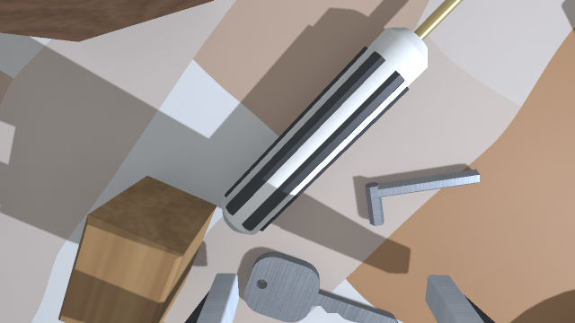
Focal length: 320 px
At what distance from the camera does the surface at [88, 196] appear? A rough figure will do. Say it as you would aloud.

Twelve centimetres

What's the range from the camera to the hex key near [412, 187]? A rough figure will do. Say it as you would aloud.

Ten centimetres

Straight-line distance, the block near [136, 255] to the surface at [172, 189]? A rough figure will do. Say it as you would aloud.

Three centimetres

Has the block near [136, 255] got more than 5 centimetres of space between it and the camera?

Yes

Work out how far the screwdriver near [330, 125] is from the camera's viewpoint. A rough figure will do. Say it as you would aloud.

Nine centimetres

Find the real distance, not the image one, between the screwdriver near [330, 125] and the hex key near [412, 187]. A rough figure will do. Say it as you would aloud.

Four centimetres

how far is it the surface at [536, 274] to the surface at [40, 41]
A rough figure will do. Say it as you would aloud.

Eighteen centimetres

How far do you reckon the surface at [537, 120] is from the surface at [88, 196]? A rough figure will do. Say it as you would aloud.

Fifteen centimetres

